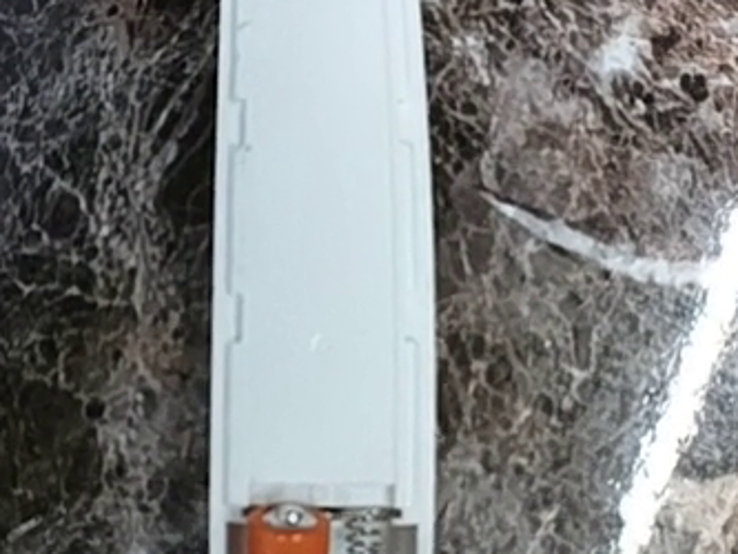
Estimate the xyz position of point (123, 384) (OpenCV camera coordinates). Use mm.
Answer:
(-39, 18, 117)

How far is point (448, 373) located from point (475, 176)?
0.106ft

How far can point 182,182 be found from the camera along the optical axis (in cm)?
12.3

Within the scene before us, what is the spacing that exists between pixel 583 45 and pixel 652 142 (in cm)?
2.1

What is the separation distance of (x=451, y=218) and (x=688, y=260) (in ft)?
0.139

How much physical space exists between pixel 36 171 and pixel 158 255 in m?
0.028

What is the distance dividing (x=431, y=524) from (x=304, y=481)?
17mm

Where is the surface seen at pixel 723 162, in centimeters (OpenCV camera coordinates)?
(6.5, -2.0, 12.7)

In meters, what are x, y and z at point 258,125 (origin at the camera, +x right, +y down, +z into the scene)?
(-0.015, -0.020, 0.100)

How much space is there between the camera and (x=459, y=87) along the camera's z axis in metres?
0.127

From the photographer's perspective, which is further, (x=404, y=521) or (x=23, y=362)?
(x=23, y=362)

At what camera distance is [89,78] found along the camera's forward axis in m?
0.125

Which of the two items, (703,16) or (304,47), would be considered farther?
(703,16)

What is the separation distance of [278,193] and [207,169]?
0.096 ft

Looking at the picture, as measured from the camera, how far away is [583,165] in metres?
0.126

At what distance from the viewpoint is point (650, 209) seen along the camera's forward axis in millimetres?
125

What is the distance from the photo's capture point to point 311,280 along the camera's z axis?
98 mm

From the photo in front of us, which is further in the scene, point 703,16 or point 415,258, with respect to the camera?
point 703,16

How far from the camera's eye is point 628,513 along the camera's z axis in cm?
11.7

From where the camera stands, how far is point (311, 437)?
0.095 meters

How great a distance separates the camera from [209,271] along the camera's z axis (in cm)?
12.1
